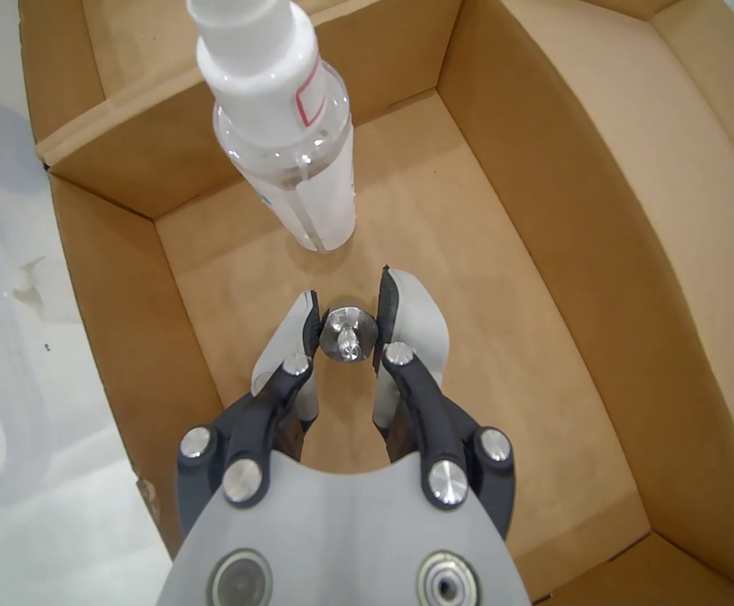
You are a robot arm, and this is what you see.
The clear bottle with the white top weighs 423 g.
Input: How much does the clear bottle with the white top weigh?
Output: 423 g
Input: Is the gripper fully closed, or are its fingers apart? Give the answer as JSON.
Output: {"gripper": "open", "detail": "The fingers are apart, with a metal part between them."}
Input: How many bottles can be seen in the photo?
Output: One bottle
Input: When you look at this photo, can you tell me which of the two, the bottle located at <286, 132> or the box floor located at <516, 354>, is positioned farther away from the camera that took it? Reply in plain English.
Output: Farther: the box floor
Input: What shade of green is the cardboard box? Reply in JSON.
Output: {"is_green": false, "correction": "The cardboard box is brown, not green."}
Input: What's farther from the viewpoint: the spot at pixel <116, 138> or the spot at pixel <119, 45>? Reply in plain English.
Output: The spot at pixel <119, 45> is deeper.
Input: What depth does the camera see the spot at pixel <161, 512> at? Reply in plain English.
Output: Around 9.3 cm.
Input: Report the depth value at the spot at pixel <543, 539>. Reply in plain English.
Output: Approximately 14.3 cm.
